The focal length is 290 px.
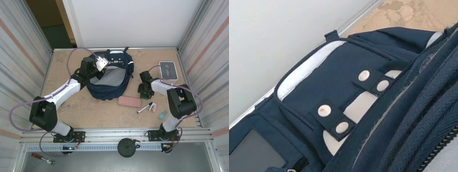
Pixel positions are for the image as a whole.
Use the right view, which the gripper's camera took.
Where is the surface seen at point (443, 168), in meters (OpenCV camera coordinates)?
(0.034, 0.028, 0.091)

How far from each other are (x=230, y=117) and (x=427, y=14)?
38.7cm

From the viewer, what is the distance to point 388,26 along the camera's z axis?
19.28 inches

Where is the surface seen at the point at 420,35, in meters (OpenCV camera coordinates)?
(0.097, -0.062, 0.354)

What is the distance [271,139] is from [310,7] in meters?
0.29

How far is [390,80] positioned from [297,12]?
28.7 centimetres

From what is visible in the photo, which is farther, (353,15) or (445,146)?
(353,15)

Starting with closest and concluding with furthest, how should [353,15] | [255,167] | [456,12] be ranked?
[255,167] < [456,12] < [353,15]

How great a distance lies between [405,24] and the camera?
18.75 inches

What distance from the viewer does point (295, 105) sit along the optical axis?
0.33 m

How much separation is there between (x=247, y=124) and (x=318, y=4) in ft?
0.93

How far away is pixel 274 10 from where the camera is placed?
50.0 centimetres

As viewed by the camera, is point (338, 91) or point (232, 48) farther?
point (232, 48)

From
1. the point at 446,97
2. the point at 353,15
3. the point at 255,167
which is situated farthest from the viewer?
the point at 353,15

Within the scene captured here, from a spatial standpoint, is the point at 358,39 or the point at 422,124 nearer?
the point at 422,124

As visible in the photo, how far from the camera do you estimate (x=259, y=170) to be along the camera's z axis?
0.998 feet

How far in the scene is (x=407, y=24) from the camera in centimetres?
47.4

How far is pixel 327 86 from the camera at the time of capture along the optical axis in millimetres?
335

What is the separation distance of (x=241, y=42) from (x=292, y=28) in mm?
94

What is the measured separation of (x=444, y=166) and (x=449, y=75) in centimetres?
3.1

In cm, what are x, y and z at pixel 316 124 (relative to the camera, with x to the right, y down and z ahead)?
(-2.8, 4.1, 30.3)

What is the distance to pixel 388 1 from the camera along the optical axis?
1.760 ft

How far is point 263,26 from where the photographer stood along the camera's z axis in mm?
498
